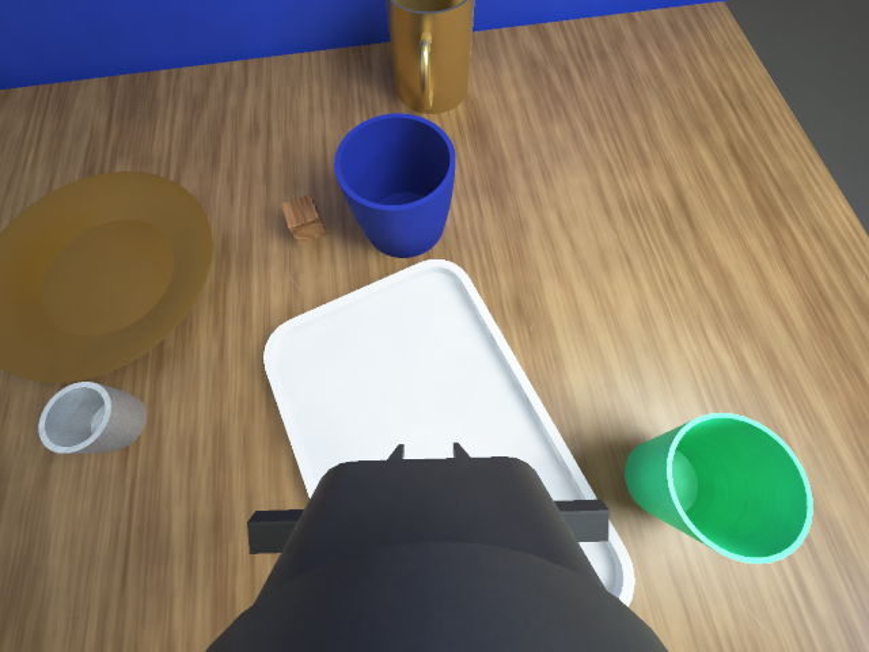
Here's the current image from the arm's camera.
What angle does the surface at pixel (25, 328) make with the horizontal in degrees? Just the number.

21

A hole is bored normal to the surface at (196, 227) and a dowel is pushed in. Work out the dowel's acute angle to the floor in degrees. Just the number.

69

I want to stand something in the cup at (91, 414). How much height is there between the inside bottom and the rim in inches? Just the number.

1.5

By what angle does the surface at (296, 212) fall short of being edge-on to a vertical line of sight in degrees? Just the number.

90

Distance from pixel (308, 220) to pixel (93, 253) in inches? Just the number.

9.0

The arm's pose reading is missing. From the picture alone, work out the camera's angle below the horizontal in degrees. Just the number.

70

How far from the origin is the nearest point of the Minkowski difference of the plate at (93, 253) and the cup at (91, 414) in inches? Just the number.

0.5

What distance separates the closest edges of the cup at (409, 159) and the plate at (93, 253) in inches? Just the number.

5.5

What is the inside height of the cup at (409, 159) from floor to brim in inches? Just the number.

3.4

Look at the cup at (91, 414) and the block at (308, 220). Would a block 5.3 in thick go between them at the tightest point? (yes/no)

yes

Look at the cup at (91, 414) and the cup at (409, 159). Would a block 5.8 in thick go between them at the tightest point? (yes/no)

yes

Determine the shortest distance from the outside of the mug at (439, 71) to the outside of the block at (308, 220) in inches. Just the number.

5.9

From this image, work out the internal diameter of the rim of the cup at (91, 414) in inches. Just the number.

1.8

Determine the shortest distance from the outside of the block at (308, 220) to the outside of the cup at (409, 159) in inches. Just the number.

1.4

